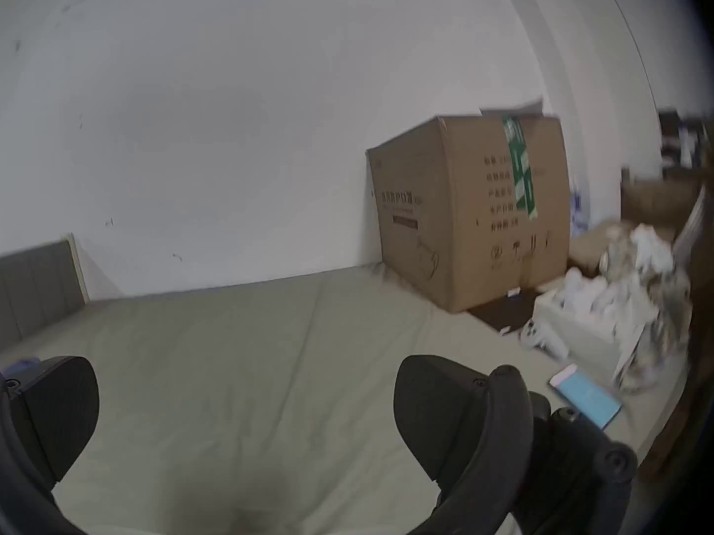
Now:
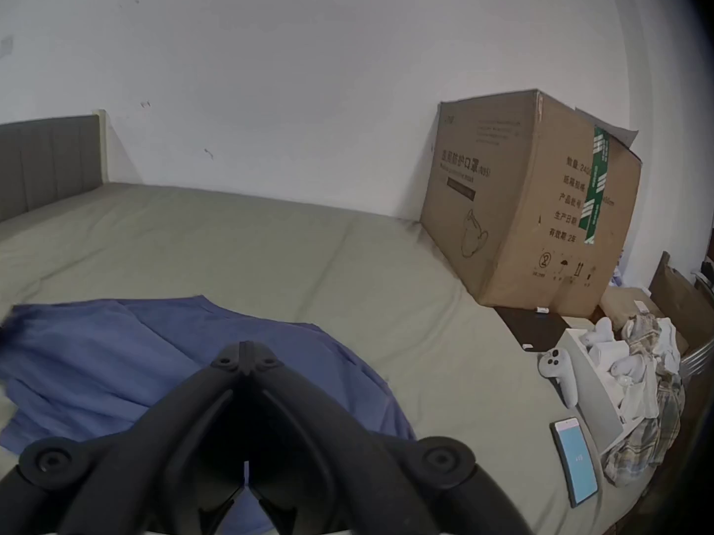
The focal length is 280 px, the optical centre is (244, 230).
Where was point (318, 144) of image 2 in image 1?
[272, 223]
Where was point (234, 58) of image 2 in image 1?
[179, 164]
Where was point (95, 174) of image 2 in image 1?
[76, 296]
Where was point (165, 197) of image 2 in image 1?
[148, 306]
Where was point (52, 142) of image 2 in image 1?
[32, 272]
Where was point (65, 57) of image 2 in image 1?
[25, 186]
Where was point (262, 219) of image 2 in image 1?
[241, 305]
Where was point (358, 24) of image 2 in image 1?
[279, 106]
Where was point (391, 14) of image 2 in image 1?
[305, 87]
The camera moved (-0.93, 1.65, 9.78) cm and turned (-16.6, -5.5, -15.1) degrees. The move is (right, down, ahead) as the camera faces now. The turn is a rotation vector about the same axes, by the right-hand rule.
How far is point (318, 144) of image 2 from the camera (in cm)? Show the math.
Match in image 1: (272, 223)
Lens distortion: small
Without the rotation = (272, 223) rotated by (16.6, 5.5, 15.1) degrees = (313, 151)
Shift in y = 151 - 144 = 7 px, too small to triangulate
Estimated depth: about 106.5 cm
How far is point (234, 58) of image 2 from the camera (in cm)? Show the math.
Match in image 1: (179, 164)
Lens distortion: too large to triangulate
Estimated depth: about 102.5 cm
